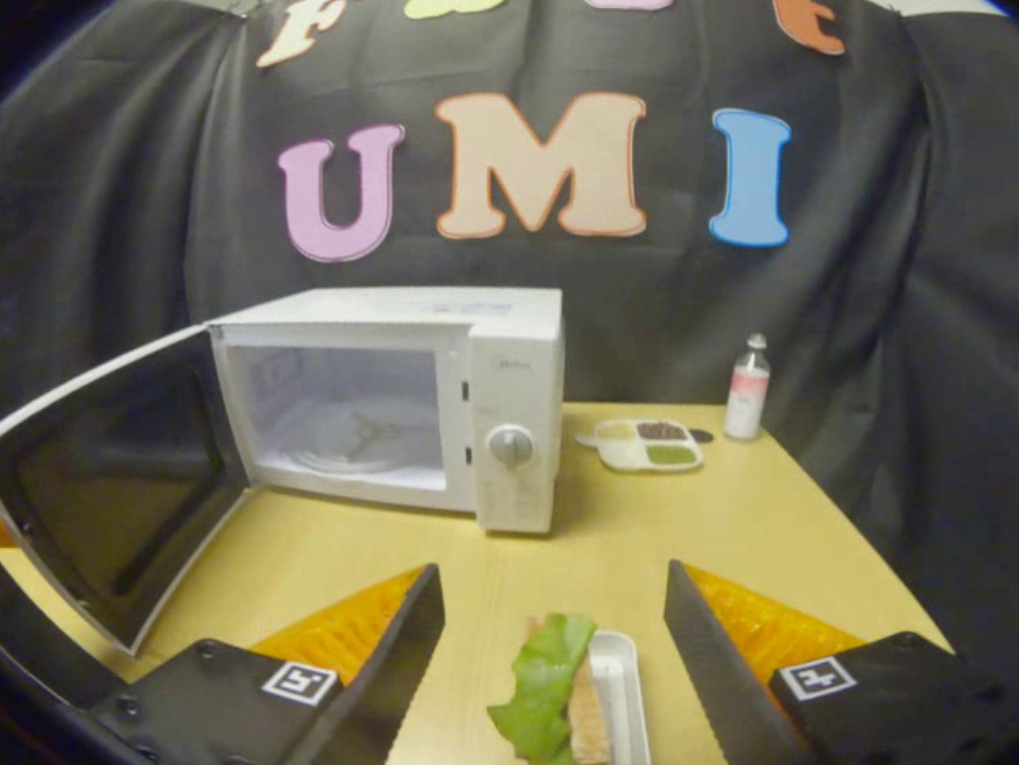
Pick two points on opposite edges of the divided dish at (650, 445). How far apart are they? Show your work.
Real size: about 17.6 cm
Edge pixels: (591, 445), (699, 445)
Size in the image = 699 - 591 = 108 px
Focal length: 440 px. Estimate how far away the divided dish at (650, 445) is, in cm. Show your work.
Depth = focal length * real size / size in the image = 440 * 17.6 / 108 = 71.7 cm
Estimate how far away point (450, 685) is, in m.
0.261
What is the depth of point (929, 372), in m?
0.629
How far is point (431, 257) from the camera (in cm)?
74.2
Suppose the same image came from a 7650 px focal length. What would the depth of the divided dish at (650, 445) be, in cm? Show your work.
Depth = focal length * real size / size in the image = 7650 * 17.6 / 108 = 1246.7 cm
